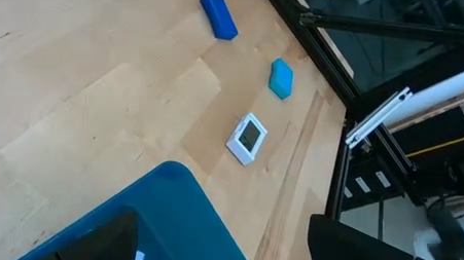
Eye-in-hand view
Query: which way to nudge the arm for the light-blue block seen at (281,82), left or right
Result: Right.
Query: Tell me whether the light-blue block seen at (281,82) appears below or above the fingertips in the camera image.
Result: Above.
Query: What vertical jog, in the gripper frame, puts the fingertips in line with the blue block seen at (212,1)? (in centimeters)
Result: Up by 11.7 cm.
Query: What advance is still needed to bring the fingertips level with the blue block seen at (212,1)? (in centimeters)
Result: 40.7 cm.
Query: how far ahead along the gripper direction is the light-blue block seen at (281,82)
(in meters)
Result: 0.427 m.
